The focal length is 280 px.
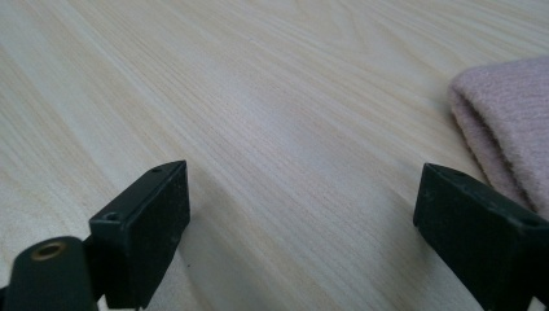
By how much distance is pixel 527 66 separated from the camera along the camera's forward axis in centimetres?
10.3

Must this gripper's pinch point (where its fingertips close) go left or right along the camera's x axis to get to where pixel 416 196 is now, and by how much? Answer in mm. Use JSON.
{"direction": "right", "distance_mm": 45}

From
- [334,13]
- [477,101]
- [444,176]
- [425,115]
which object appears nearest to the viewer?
[444,176]

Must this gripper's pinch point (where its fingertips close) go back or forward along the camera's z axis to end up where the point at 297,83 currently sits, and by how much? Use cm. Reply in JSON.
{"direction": "forward", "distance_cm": 2.0}

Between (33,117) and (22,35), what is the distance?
0.204 feet

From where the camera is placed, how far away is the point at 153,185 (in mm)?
71

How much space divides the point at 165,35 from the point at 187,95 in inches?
1.79

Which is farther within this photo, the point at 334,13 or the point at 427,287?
the point at 334,13

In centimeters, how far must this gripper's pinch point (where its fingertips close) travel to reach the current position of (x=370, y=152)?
3.2

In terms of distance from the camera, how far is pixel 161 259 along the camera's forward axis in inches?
2.79

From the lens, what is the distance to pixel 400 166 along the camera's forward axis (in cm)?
11.2

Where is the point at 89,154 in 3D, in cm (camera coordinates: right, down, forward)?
(-7.6, 0.0, 11.5)

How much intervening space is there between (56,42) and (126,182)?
100 millimetres

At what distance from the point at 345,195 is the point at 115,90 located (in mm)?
114

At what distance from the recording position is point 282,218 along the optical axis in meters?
0.102

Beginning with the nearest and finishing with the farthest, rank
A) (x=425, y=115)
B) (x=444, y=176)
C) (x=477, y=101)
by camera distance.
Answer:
(x=444, y=176)
(x=477, y=101)
(x=425, y=115)

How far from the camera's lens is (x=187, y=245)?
0.097 meters

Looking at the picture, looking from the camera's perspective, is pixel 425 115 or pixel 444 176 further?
pixel 425 115

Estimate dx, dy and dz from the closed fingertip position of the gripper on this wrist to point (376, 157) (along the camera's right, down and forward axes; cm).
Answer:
(3.2, -0.6, 0.1)

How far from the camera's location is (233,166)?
0.366ft

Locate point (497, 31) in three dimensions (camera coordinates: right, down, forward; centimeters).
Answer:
(12.1, -6.7, 15.1)

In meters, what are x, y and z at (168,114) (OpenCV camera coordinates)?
(-0.046, -0.018, 0.124)

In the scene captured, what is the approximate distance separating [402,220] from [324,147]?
40mm

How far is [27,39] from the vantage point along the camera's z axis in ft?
0.493

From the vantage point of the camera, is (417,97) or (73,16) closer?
(417,97)

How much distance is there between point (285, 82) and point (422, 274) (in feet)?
0.311

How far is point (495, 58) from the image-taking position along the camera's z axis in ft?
0.462
